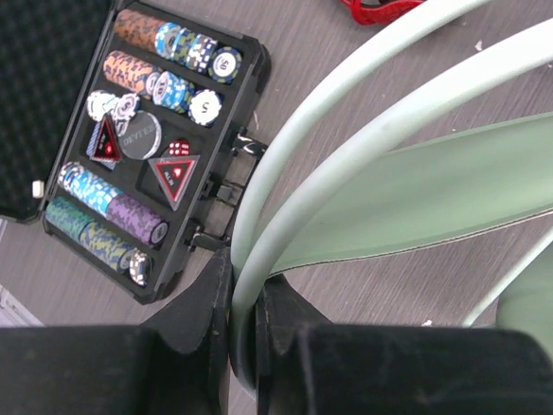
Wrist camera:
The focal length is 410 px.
I'd like to know which is nearer the camera: the surface at (90, 376) or the surface at (25, 135).
A: the surface at (90, 376)
B: the surface at (25, 135)
A
Distance between the surface at (132, 280) and the surface at (106, 174) please
A: 13.8 centimetres
B: 24.4 centimetres
A
What's the camera depth reading for the surface at (106, 174)?
A: 50.4 centimetres
B: 103.2 centimetres
C: 211.2 centimetres
A
Is it more than 40 centimetres from the camera to the surface at (544, 323)?
A: No
B: Yes
A
